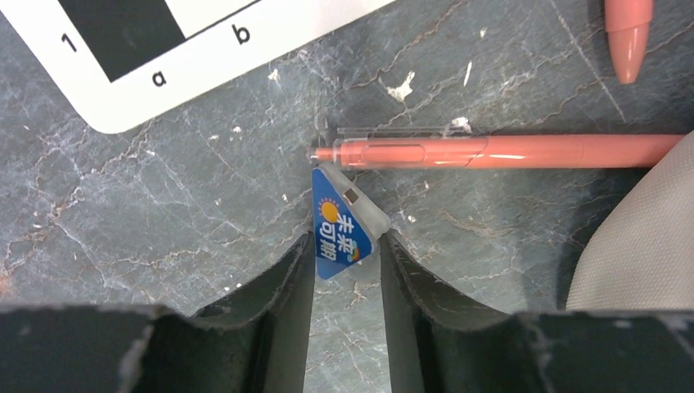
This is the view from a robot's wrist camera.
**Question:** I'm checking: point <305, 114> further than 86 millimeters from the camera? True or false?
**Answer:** True.

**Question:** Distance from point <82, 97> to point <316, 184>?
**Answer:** 98 millimeters.

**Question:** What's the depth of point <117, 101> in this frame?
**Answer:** 137 millimeters.

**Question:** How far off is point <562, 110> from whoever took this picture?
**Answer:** 121 millimeters.

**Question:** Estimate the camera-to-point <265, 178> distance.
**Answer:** 145 millimeters.

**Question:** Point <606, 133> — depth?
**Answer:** 122 millimeters.

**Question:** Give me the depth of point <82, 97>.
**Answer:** 138 millimeters.

